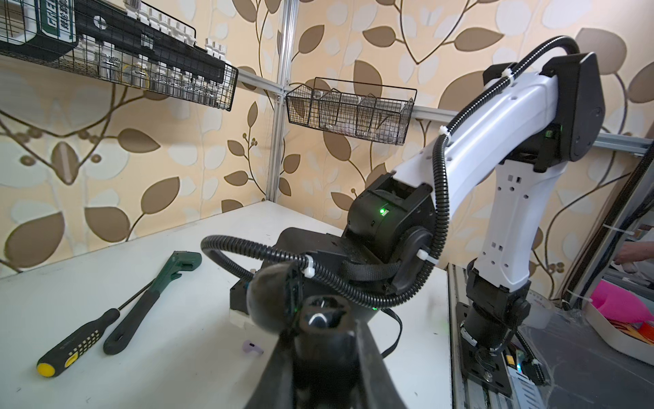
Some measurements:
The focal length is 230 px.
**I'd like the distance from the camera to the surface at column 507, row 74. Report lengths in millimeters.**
250

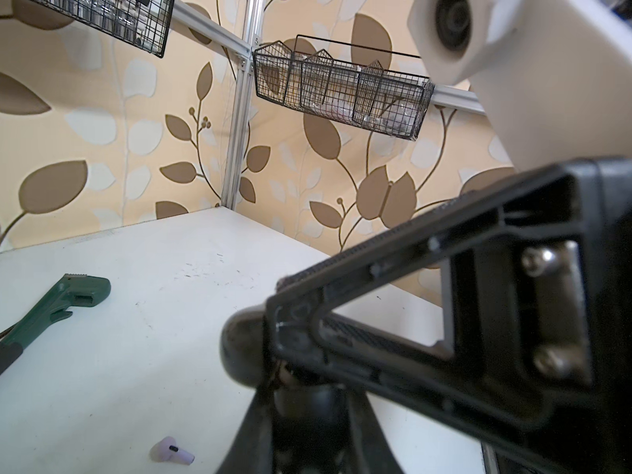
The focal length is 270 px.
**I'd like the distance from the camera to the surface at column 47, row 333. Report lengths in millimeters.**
302

